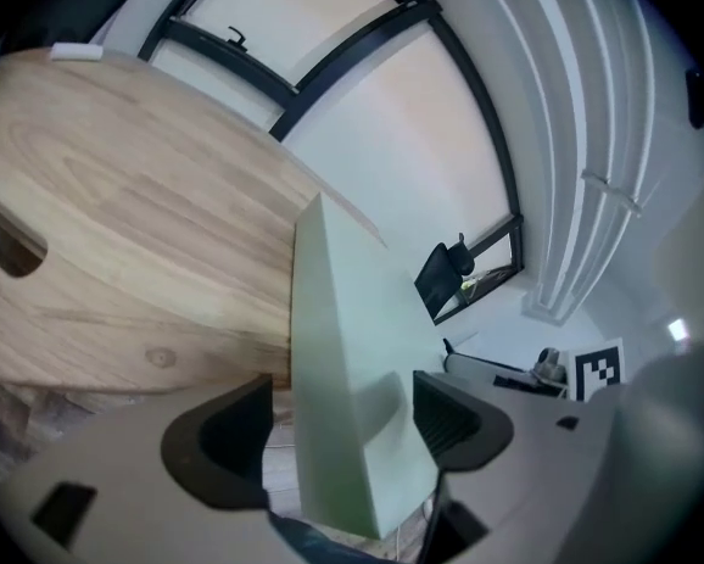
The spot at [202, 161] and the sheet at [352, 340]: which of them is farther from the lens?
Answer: spot at [202, 161]
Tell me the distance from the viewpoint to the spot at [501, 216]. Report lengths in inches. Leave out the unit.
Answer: 50.7
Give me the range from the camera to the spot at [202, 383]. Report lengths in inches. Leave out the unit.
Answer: 2.8
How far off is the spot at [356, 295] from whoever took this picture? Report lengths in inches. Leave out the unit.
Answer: 5.3
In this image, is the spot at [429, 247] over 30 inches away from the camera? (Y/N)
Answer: Y.
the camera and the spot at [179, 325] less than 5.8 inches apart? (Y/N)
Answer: Y.
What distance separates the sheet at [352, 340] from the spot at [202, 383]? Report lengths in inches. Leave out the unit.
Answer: 3.4
